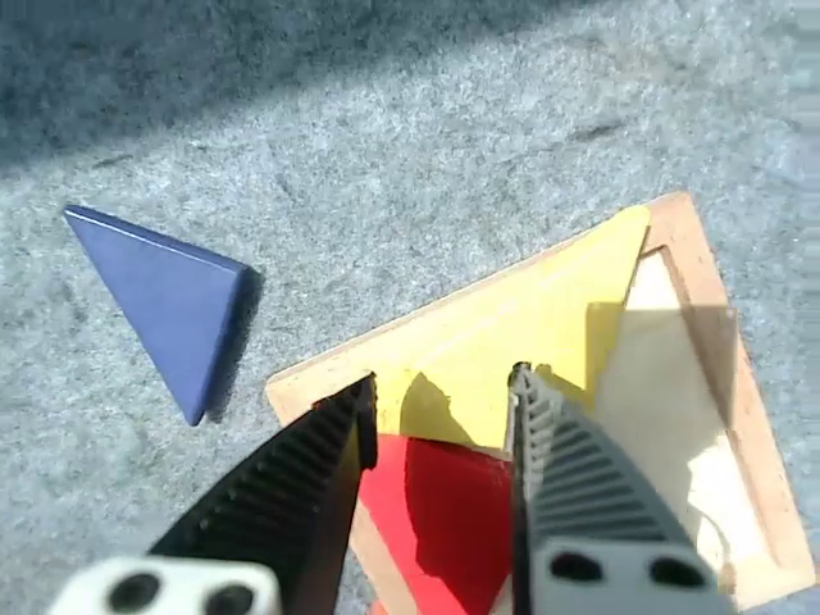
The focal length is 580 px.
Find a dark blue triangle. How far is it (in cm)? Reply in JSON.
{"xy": [173, 301], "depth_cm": 15.1}
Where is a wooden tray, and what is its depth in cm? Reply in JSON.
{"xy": [756, 436], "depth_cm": 15.9}
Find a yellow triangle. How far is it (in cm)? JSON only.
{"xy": [538, 320], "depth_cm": 15.2}
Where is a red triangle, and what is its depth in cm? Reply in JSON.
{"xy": [442, 506], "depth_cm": 16.5}
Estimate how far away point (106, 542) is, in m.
0.178
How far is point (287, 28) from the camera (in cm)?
14.4
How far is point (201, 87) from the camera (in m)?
0.148
